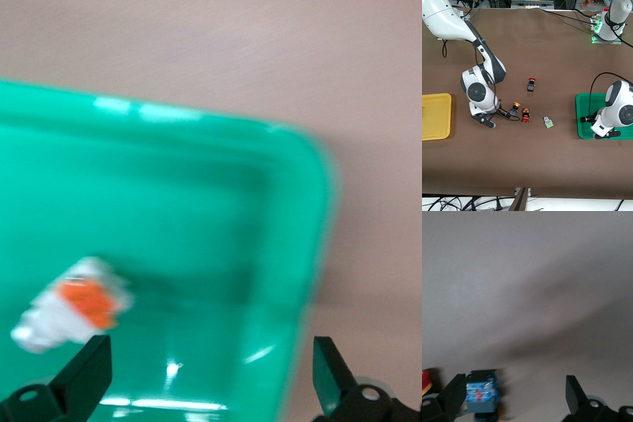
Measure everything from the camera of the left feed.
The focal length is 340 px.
[request] State whether the orange-faced switch located at (x=76, y=305) appears left or right of the gripper.
[reply] left
[request] Tell me how much farther the gripper must advance to line up with the orange-faced switch located at (x=76, y=305). (in centimeters)
[reply] 3.9 centimeters
